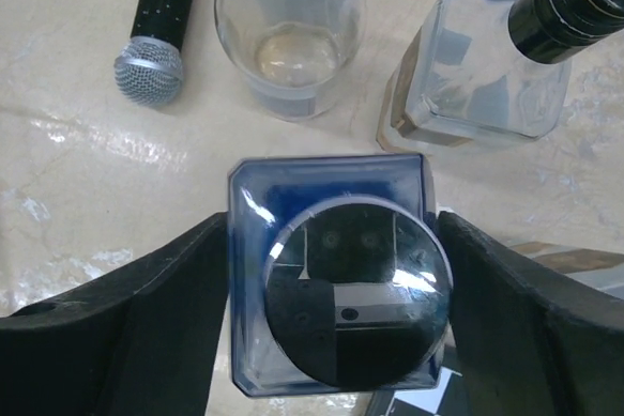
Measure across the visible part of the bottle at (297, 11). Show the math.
Physical size ≈ 8.4 cm
Endpoints: (215, 11), (364, 11)
Apparent size = 364 − 215 = 149 px
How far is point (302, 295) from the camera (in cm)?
10.7
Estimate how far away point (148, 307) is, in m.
0.09
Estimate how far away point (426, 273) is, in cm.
10.6
